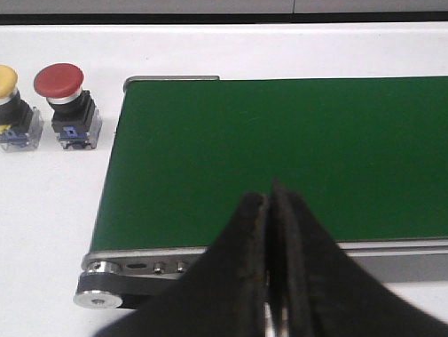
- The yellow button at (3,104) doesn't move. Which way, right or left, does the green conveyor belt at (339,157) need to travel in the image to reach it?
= left
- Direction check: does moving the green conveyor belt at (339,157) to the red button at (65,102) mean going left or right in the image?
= left
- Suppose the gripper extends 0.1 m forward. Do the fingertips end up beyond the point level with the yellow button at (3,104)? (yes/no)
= no
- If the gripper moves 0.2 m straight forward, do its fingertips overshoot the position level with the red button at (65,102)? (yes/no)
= no
